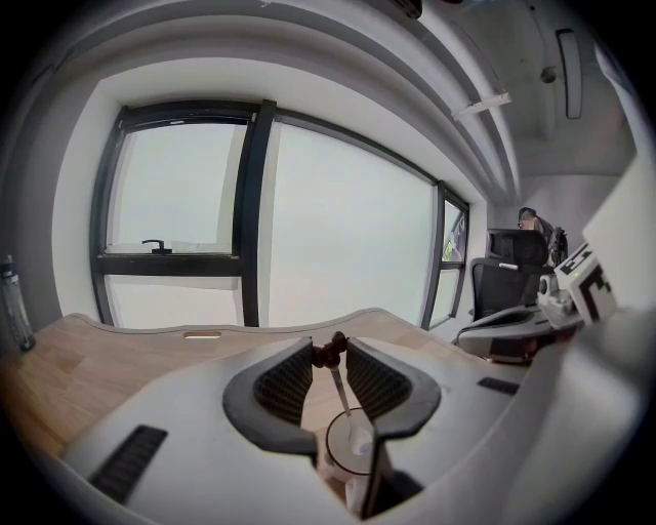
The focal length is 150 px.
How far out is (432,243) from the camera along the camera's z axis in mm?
1451

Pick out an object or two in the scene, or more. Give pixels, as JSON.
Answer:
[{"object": "spoon", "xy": [359, 438]}, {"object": "cup", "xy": [337, 458]}]

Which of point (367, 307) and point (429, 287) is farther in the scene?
point (429, 287)

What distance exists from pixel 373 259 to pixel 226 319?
1036 mm

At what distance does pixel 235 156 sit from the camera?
2.104 feet

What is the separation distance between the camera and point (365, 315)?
0.60 metres

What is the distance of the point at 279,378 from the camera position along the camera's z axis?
61mm

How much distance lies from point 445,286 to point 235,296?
2.21 meters

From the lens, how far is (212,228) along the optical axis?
67.0 cm

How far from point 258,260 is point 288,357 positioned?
80.2 cm

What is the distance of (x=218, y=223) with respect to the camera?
2.224 feet

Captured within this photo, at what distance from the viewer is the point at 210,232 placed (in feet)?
2.19

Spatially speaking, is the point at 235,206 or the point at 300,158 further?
the point at 300,158

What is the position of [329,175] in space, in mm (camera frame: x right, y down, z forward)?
(9, -543, 897)

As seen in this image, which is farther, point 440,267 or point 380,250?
point 440,267

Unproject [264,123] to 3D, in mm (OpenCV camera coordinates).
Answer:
(-322, -710, 600)

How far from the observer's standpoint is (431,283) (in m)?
1.48

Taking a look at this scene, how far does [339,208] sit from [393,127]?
2.112 ft
